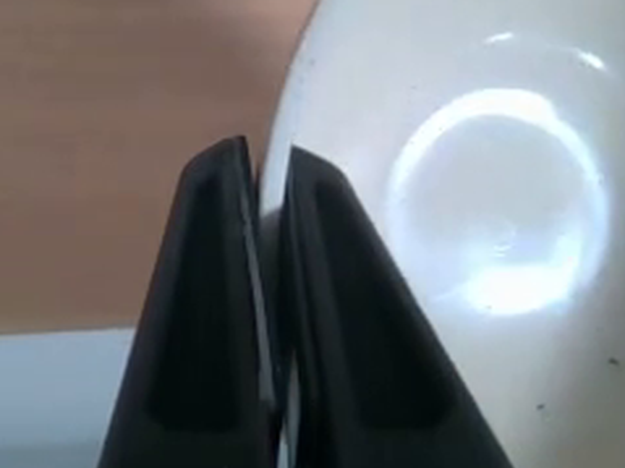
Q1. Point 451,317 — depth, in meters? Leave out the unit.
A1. 0.198

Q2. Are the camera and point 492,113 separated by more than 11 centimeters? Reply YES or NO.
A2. YES

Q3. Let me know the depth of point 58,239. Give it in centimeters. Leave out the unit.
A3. 22.3

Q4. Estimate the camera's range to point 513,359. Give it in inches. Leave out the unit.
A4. 8.0

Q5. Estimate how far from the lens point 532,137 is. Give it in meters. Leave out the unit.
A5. 0.202

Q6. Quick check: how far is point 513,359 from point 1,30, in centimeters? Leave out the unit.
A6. 16.4

